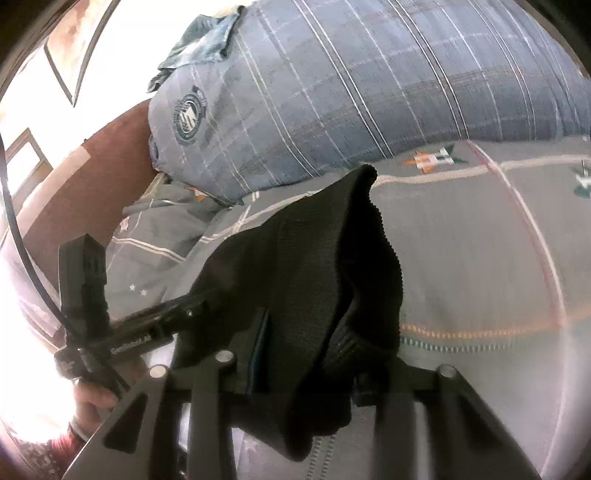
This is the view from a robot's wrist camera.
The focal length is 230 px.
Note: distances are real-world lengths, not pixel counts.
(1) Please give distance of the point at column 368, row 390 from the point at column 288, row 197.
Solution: 0.374 metres
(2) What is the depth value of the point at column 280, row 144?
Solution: 0.415 metres
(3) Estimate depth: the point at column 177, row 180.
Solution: 0.586 metres
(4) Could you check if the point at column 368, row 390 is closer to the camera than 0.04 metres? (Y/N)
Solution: N
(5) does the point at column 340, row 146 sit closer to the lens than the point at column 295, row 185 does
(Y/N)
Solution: Y
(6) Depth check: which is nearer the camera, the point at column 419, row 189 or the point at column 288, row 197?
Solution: The point at column 419, row 189
